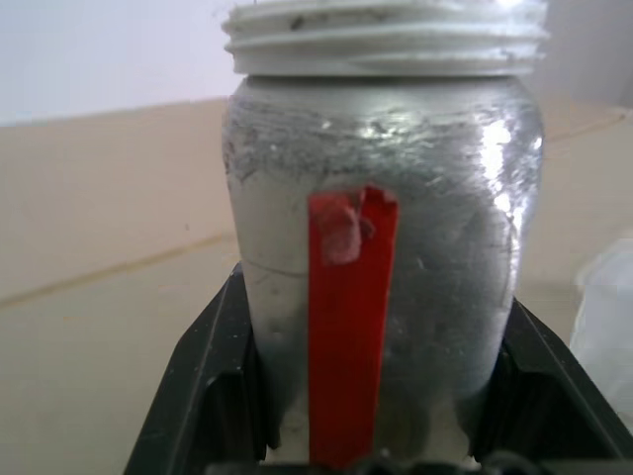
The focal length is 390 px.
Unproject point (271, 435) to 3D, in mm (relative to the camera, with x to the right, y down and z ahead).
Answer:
(-8, 35, 69)

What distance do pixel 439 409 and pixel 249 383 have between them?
0.03 metres

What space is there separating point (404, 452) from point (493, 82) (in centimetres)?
6.0

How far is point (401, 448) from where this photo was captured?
63mm

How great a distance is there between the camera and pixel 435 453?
6.5cm

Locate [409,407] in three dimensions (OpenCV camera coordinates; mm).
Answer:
(14, 26, 59)

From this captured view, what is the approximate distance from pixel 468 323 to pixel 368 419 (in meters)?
0.02

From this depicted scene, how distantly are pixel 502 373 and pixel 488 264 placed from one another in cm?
2.0

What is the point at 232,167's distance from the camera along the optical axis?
6.0 cm

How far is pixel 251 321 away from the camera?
0.209ft

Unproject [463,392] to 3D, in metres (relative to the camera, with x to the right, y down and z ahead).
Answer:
(0.023, 0.024, 0.060)

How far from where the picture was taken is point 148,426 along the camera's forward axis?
0.05 m

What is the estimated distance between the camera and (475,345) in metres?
0.06

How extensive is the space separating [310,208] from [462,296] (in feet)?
0.08

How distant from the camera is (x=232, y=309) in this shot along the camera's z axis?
2.74 inches

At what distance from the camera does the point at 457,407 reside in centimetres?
6.1

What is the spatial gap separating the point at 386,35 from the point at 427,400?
0.05m

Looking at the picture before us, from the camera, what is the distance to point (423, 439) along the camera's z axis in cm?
6.3
